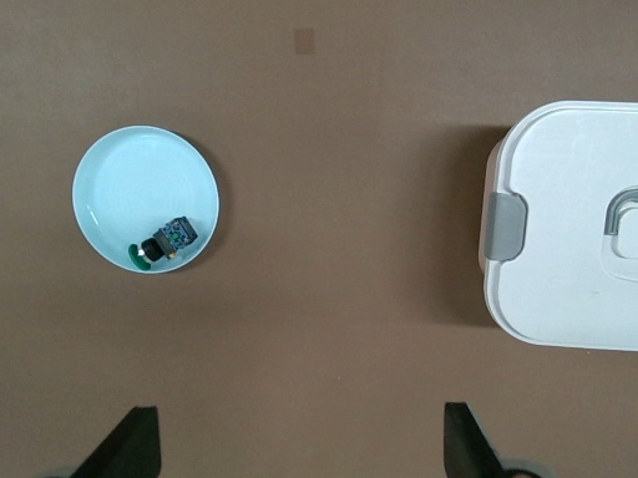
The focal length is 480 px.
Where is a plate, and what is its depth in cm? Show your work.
Pixel: (141, 178)
Endpoints: (72, 199), (218, 199)
Span in the image = 218 - 72 = 146 px
Physical span ≈ 18.4 cm
Depth = focal length × physical span / span in the image = 480 × 18.4 / 146 = 60.5 cm
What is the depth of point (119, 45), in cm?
58.5
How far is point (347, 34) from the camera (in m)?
0.575
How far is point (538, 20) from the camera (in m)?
0.566
